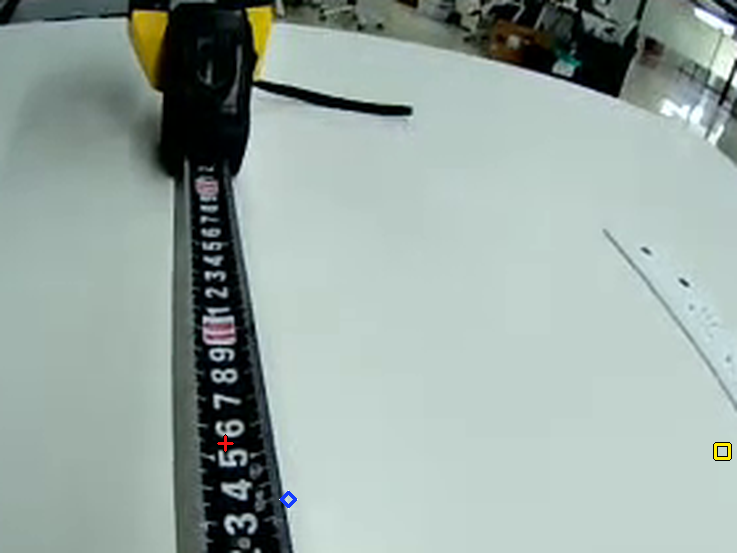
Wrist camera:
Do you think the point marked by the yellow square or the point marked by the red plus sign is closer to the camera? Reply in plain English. The point marked by the red plus sign is closest.
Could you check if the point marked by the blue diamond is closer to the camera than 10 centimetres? no
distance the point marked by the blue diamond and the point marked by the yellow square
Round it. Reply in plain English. roughly 20 centimetres
